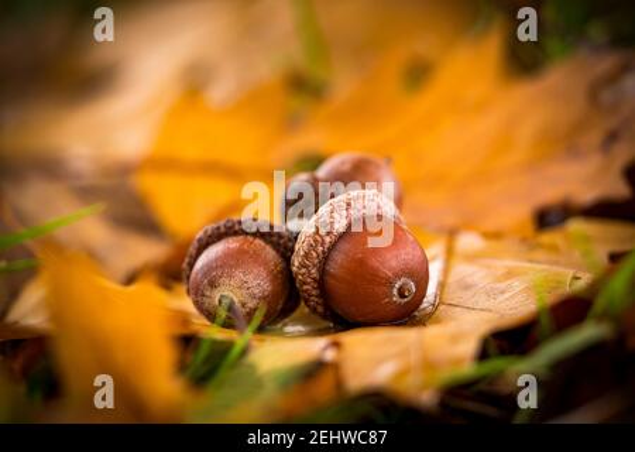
For the acorn at 359,263, the width is 2 cm.
Taking its longest dimension, the acorn cap at 328,239 measures about 2 cm.
